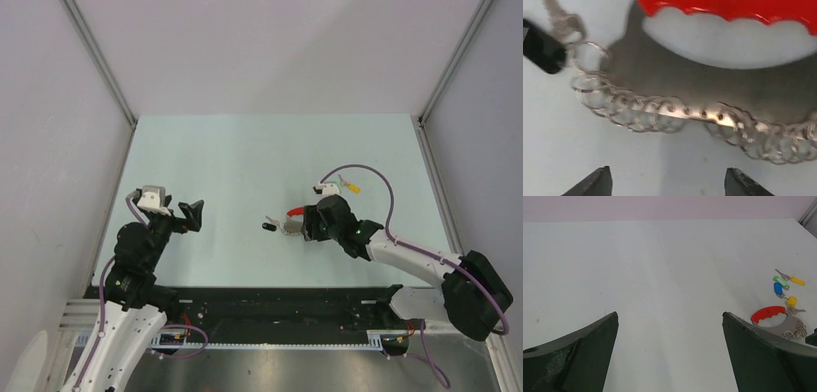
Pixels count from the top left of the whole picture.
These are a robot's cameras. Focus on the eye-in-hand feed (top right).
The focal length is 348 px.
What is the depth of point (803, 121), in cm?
19.5
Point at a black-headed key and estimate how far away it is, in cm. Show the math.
Position in the image: (535, 43)
Edge pixels: (527, 58), (546, 33)
Apparent span = √((546 − 527)² + (58 − 33)²) = 31 px
True span ≈ 2.1 cm
Depth = focal length × true span ÷ apparent span = 348 × 2.1 ÷ 31 = 23.6 cm
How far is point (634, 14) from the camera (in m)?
0.212
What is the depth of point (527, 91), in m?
0.233
